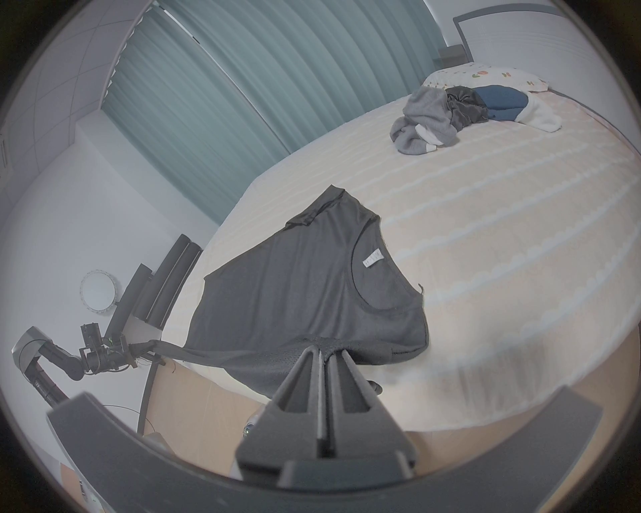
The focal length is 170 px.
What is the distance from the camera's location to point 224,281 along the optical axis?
49.6cm

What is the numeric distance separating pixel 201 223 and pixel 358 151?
2.563 m

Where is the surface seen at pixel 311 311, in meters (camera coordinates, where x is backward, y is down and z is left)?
(-0.262, 0.085, 0.012)

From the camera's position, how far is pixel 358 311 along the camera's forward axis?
22.1 centimetres

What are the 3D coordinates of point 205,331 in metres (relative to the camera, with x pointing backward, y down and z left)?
(-0.396, 0.202, 0.311)

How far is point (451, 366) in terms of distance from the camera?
13.0 cm

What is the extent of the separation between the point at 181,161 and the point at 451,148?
8.464 ft

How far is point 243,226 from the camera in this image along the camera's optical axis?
73.0 cm

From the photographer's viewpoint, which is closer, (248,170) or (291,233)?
(291,233)

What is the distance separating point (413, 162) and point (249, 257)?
1.647 ft

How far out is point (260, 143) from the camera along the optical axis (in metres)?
1.461

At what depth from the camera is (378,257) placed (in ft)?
0.834

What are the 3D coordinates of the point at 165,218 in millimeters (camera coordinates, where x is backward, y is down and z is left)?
(-1790, -510, 2055)

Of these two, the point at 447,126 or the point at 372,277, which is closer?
the point at 372,277

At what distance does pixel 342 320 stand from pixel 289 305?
10.9 cm

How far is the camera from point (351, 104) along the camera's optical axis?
43.78 inches

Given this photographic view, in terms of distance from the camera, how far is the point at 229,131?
4.486 feet

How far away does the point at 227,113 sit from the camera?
1223 mm

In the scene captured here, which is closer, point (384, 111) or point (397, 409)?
point (397, 409)

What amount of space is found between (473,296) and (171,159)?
2769 millimetres

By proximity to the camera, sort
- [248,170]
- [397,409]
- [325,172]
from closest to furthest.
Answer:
[397,409] → [325,172] → [248,170]

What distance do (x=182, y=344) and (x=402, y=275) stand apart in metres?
0.668

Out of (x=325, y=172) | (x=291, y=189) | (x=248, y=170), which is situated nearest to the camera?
(x=325, y=172)
